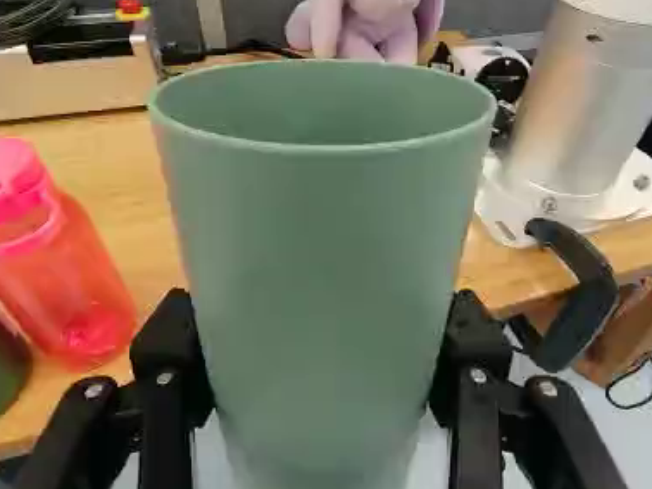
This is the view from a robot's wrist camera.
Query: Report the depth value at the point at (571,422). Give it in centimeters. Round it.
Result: Around 11 centimeters.
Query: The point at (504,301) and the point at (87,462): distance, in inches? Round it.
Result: About 14 inches.
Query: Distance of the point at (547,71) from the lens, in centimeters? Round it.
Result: Depth: 38 centimeters.
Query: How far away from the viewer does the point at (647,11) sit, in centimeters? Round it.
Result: Approximately 30 centimeters.
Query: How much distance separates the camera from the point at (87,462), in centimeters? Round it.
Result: About 11 centimeters.
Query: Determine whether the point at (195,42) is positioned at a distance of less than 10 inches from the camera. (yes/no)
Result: no
